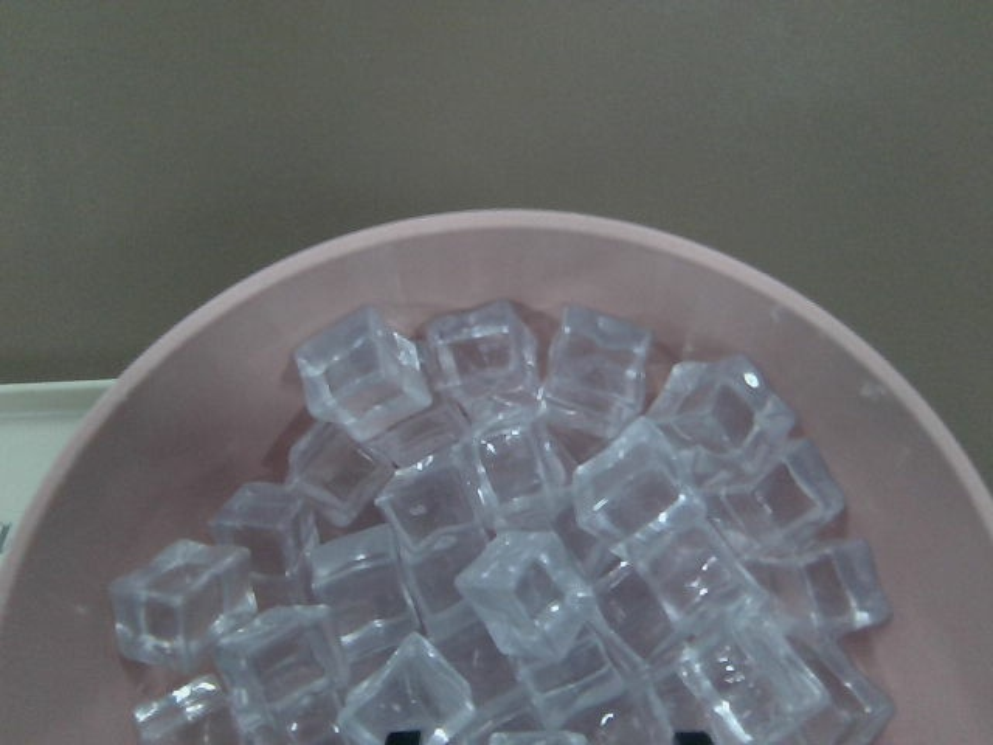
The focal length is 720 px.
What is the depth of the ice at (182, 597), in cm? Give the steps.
Actual size ≈ 2.9 cm
Endpoints: (175, 543), (192, 670)
Size in the image = √((192 − 175)² + (670 − 543)²) = 128 px
Depth = focal length × actual size ÷ size in the image = 720 × 2.9 ÷ 128 = 16.3 cm
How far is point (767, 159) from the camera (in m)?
0.242
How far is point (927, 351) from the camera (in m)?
0.239
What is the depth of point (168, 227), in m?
0.239
